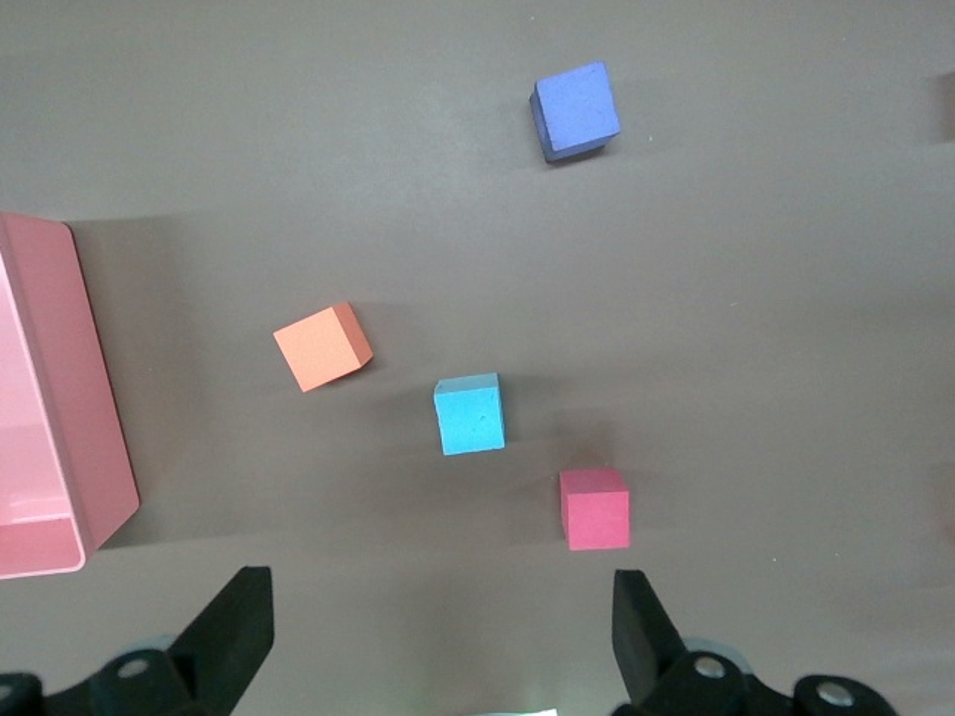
> Which border of the frame, left or right, lies nearest the pink bin at pixel (67, 488)?
Left
> If the pink bin at pixel (67, 488) were nudged away from the picture's centre line, which way would it travel, right or left?
Left
